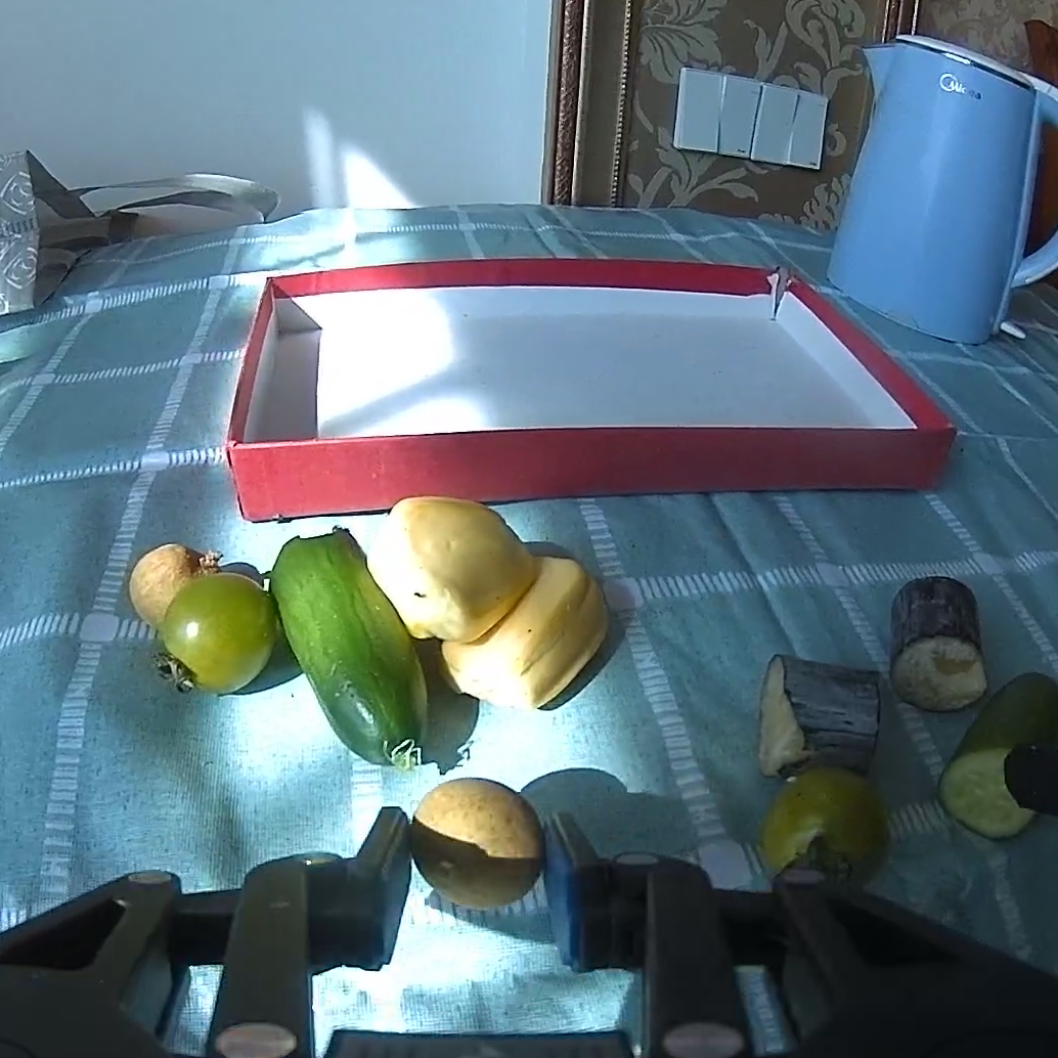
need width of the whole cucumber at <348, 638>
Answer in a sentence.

It measures about 3.0 cm.

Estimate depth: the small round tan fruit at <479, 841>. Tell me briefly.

Maybe 14.0 cm.

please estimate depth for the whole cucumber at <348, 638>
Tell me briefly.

20.0 cm from the camera.

